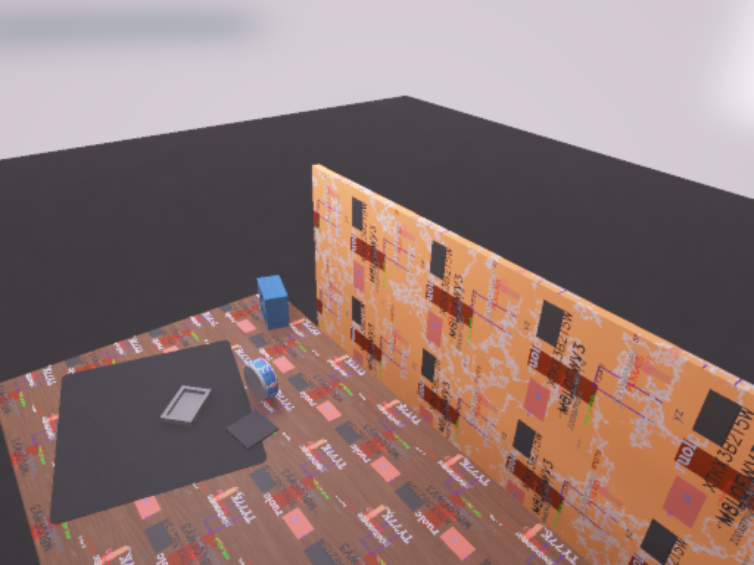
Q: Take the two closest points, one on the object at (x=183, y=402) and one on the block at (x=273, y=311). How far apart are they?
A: 243 mm.
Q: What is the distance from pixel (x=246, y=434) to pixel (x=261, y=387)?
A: 96 mm.
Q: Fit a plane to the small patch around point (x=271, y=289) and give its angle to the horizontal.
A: 1°.
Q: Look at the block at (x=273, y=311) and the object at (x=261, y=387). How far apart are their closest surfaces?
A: 189 mm.
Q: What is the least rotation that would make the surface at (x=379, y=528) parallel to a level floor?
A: 0°.
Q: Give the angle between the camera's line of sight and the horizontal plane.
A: 31°.
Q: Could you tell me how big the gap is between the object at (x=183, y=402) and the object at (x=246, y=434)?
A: 68 mm.
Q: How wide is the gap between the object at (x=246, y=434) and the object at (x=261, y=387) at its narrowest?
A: 22 mm.
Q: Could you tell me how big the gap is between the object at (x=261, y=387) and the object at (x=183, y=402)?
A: 71 mm.
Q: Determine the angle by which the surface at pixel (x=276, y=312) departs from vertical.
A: 0°.
